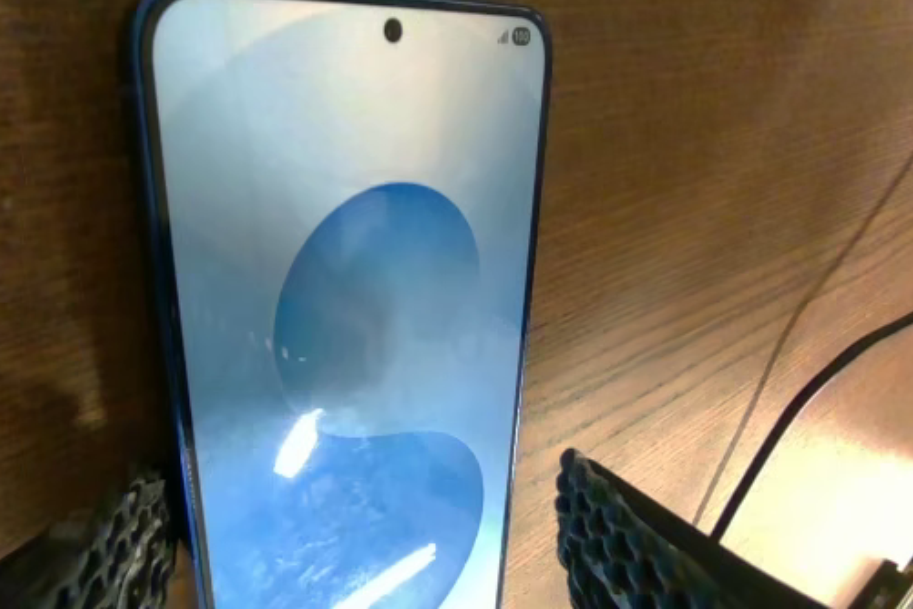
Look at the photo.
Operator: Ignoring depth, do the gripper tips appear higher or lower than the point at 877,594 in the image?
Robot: higher
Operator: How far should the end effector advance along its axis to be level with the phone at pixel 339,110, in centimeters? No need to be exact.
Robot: ~2 cm
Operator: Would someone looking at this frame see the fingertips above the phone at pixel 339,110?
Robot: no
